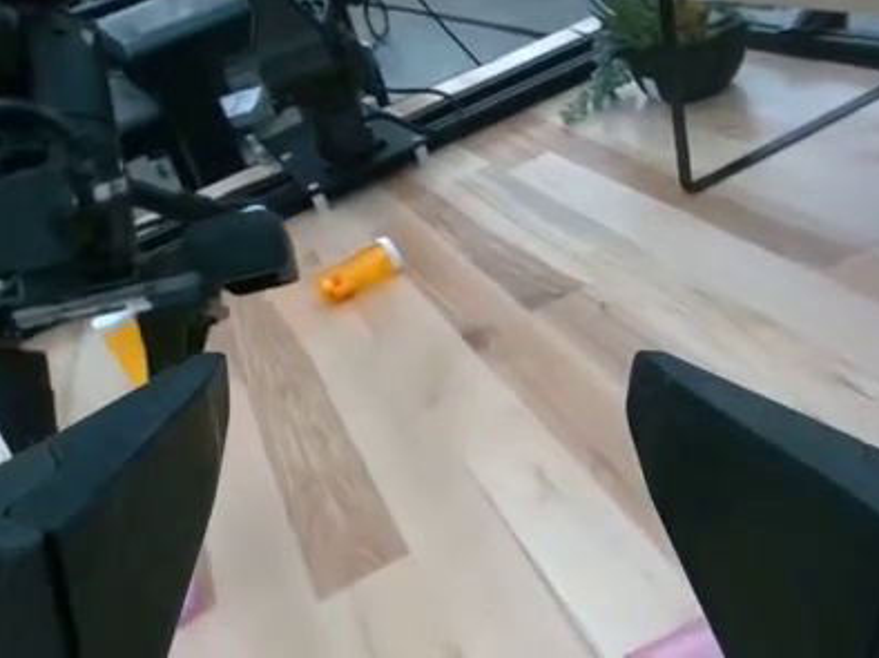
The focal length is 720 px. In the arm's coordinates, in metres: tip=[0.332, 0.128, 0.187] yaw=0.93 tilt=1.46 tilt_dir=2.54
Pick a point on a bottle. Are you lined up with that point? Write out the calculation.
Bottle: pixel (371, 266)
Going straight down, the gripper lands: below the image
Gap right in the image ~ -0.071 m
Gap up in the image ~ 0.378 m
Image right, in the arm's axes = (cos(yaw), sin(yaw)) = (cos(0.93), sin(0.93)) = (0.598, 0.802)
Image up, in the arm's axes = (-sin(yaw), cos(yaw)) = (-0.802, 0.598)
Move = gap right * image right + gap up * image up = -0.071 * (0.598, 0.802) + 0.378 * (-0.802, 0.598) = (-0.346, 0.169) m
Goal = tip + move = (0.332, 0.128) + (-0.346, 0.169) = (-0.014, 0.297) m
Distance to move = sqrt((-0.346)**2 + 0.169**2) = 0.385 m
Lined up (within 0.02 m)? 0.385 >= 0.02, so no
